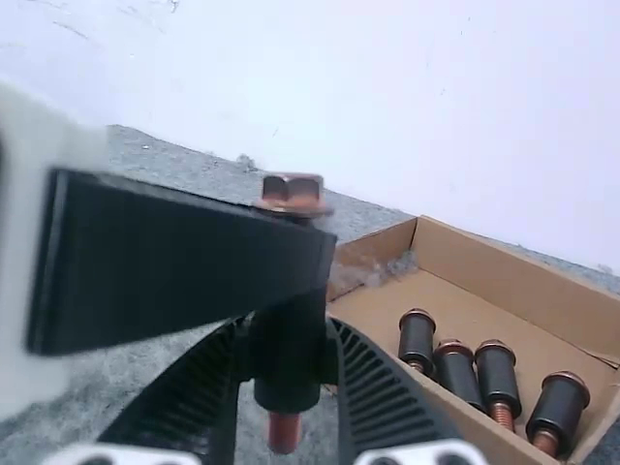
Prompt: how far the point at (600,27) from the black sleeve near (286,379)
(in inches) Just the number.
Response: 15.4

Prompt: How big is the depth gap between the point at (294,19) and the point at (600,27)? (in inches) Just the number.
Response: 5.6

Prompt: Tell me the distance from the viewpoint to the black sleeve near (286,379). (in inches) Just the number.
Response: 4.7

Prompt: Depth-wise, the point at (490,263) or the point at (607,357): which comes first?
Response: point at (607,357)

